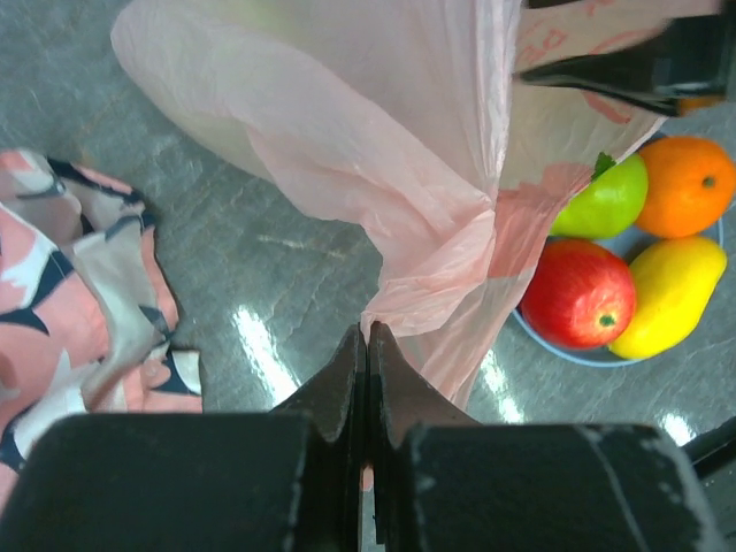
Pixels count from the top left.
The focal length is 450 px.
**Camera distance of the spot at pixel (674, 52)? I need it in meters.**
0.150 meters

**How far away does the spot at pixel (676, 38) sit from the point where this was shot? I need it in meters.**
0.148 meters

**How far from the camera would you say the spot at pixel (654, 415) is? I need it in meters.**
0.400 meters

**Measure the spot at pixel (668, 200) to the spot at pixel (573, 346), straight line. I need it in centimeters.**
12.6 centimeters

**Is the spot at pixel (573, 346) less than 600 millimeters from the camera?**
yes

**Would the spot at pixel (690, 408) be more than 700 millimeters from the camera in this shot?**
no

